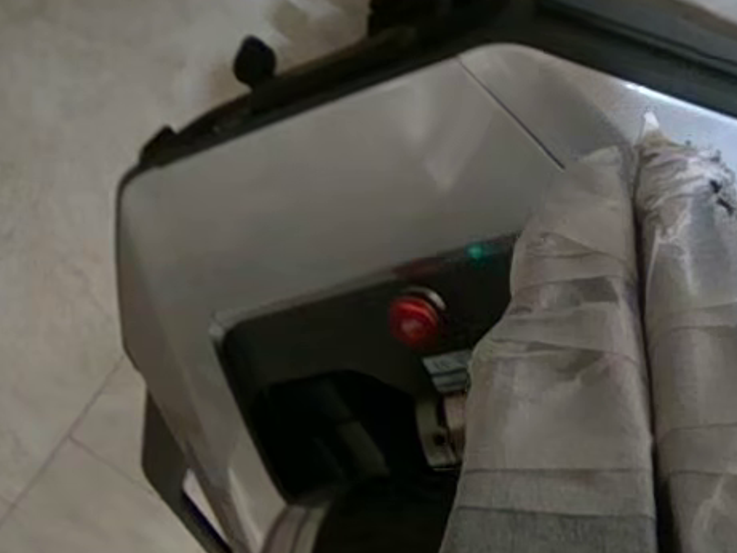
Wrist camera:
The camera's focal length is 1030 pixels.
**Which has the larger depth value, point <5, 376> or point <232, 237>? Reply in plain English.**
Point <5, 376>, by depth.

**Which has the larger depth value, point <254, 2> or point <395, 312>? Reply in plain English.**
Point <254, 2>, by depth.

**distance from point <419, 227> to point <362, 85>? Reply in plain English.**
I'd say 7.5 centimeters.

**Tell me how far into the scene point <362, 85> sits, measured from the camera. Reply in plain English.**
About 47.2 centimeters.

**how far away is point <398, 489> from the camera in this shot
Reply in plain English.**
It's roughly 51.6 centimeters from the lens.

**What depth does the camera see point <419, 227> at? Reply in plain English.**
About 50.0 centimeters.

